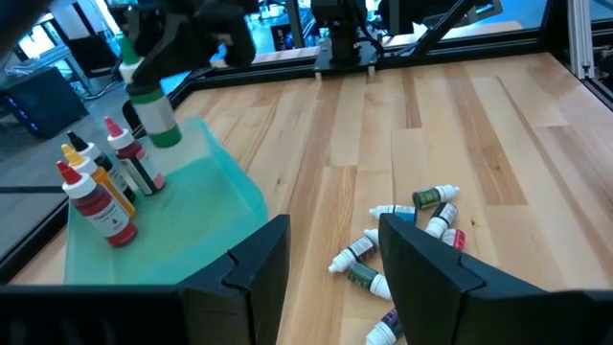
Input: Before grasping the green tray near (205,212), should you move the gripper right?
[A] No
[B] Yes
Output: A
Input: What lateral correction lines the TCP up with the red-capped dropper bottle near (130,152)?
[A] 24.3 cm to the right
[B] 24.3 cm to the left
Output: B
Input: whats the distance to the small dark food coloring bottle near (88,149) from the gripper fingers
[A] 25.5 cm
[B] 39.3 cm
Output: B
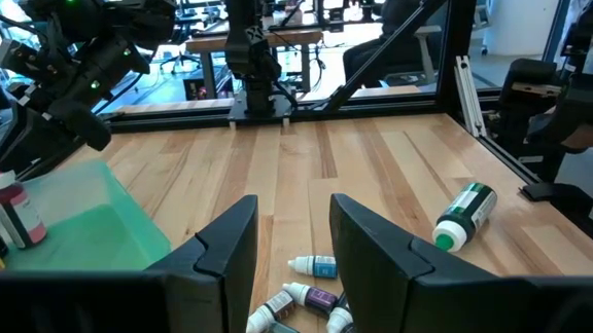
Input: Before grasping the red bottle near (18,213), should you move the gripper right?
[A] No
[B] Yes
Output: A
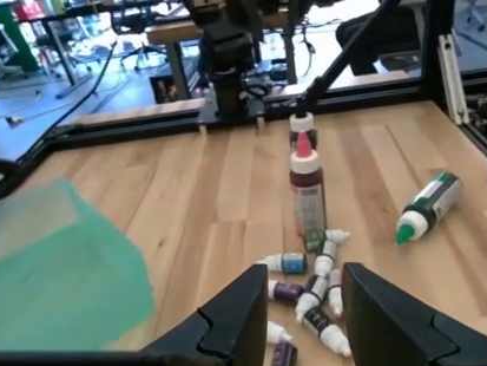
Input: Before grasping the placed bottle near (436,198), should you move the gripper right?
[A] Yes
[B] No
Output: A
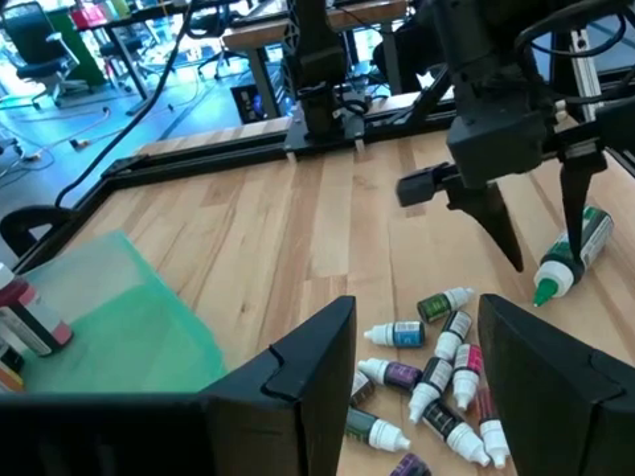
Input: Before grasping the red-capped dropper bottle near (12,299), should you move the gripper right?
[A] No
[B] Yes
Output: A
